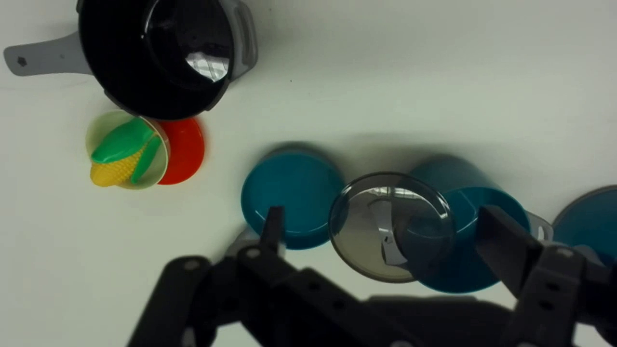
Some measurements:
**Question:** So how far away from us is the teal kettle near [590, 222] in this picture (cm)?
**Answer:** Approximately 36.3 cm.

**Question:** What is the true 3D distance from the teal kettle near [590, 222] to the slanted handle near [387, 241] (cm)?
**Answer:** Approximately 22.3 cm.

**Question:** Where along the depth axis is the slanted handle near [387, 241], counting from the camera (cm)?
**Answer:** Approximately 31.8 cm.

